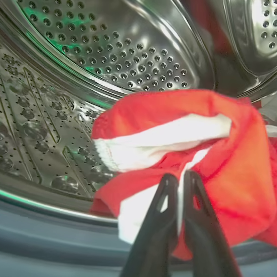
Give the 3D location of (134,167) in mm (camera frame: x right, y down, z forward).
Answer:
(-2, 15, 126)

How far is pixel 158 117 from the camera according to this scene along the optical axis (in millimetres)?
118

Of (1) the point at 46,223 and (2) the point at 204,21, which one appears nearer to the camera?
(1) the point at 46,223

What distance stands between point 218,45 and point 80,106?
0.720 feet

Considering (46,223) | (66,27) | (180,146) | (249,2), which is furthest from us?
(66,27)

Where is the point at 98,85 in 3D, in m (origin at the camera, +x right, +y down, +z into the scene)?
(-0.061, -0.084, 0.417)

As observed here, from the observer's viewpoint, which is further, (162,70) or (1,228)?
(162,70)

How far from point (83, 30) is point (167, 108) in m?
0.300

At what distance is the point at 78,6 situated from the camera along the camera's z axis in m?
0.348

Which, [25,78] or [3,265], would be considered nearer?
[3,265]

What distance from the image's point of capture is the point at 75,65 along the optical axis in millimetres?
404

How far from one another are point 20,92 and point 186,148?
0.272 m

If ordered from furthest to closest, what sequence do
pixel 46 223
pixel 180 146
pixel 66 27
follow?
1. pixel 66 27
2. pixel 46 223
3. pixel 180 146

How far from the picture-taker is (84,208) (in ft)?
0.545

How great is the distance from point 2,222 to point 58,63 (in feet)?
1.012

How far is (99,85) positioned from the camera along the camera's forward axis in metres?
0.417

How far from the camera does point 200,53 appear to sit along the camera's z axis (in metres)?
0.361

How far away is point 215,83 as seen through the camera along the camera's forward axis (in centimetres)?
38.1

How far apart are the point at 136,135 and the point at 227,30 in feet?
0.936

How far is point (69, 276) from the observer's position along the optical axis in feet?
0.429

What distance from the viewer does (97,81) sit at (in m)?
0.416

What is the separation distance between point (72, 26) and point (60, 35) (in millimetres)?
23

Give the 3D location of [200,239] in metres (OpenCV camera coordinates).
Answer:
(0.018, 0.030, 0.070)
